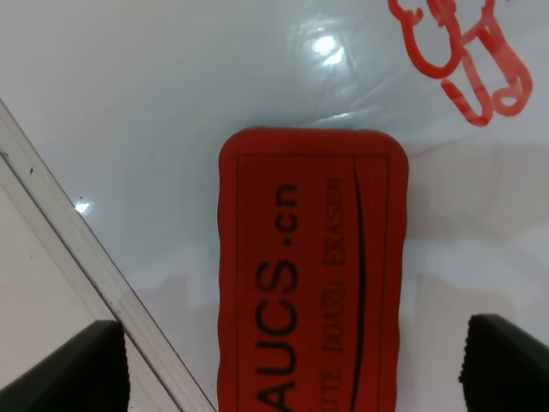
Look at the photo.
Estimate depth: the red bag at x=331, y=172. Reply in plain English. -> I can't tell, because I don't see any red bag.
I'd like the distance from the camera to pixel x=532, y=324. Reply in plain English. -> From the viewpoint of this photo, pixel x=532, y=324 is 7.1 inches away.
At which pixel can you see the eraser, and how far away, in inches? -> x=312, y=267, 6.3 inches
